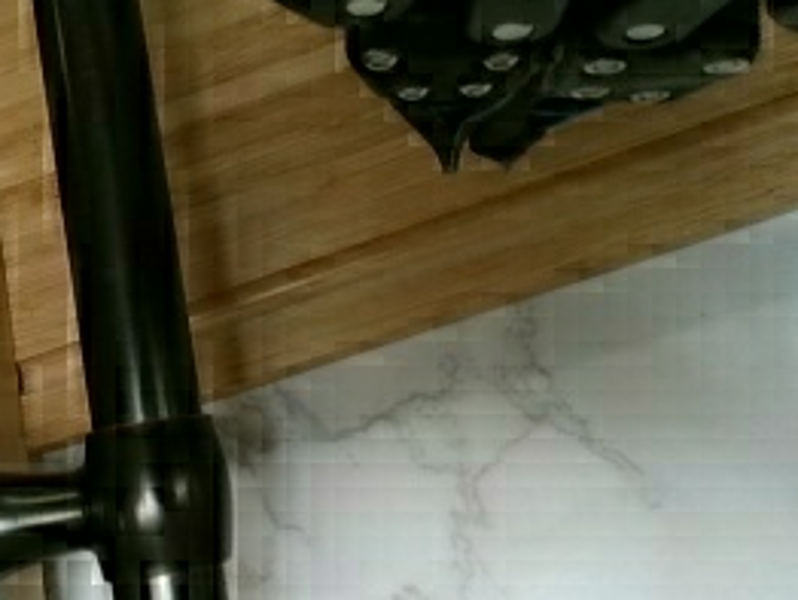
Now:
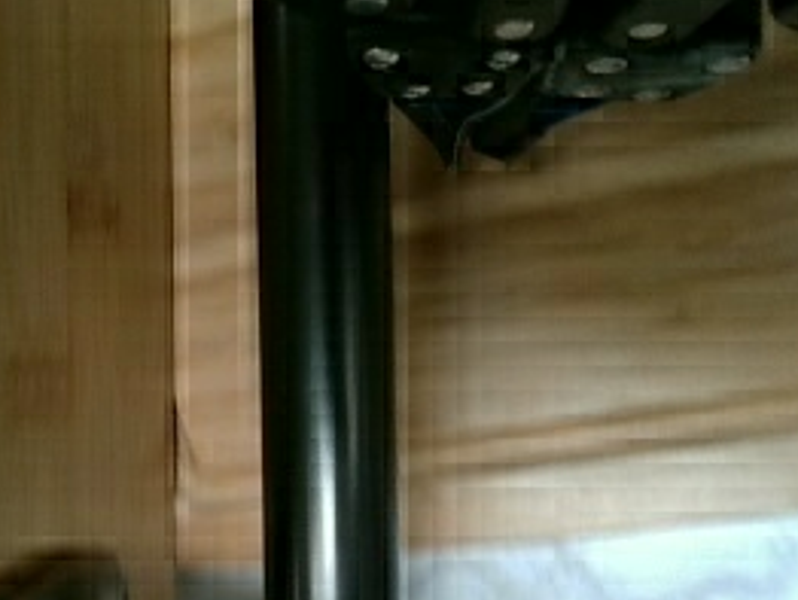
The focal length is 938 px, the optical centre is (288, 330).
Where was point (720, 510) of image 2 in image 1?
[393, 335]
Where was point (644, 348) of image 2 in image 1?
[318, 216]
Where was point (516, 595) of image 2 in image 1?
[254, 438]
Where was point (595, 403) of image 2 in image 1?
[288, 265]
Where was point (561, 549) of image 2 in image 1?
[285, 394]
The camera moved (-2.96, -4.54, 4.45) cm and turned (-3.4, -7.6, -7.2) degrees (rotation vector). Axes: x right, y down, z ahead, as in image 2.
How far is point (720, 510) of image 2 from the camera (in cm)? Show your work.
In image 1: (393, 335)
Lens distortion: small
Without the rotation = (393, 335) rotated by (3.4, 7.6, 7.2) degrees = (524, 300)
Parallax in y = 300 − 510 = -210 px
Pixels from centre = 300 − 330 = -30 px
Depth = (focal length × move down − pixels from centre × move ahead) ÷ parallax = (938 × (-4.54) − (-30) × 4.45) ÷ (-210) = (-4258.52 − (-133.5)) ÷ (-210) = -4125.02 ÷ (-210) = 19.6 cm
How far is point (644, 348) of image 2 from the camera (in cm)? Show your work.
In image 1: (318, 216)
Lens distortion: small
Without the rotation = (318, 216) rotated by (3.4, 7.6, 7.2) degrees = (462, 170)
Parallax in x = 462 − 644 = -182 px
Pixels from centre = 462 − 288 = 174 px
Depth = (focal length × move right − pixels from centre × move ahead) ÷ parallax = (938 × (-2.96) − 174 × 4.45) ÷ (-182) = (-2776.48 − 774.3) ÷ (-182) = -3550.78 ÷ (-182) = 19.5 cm
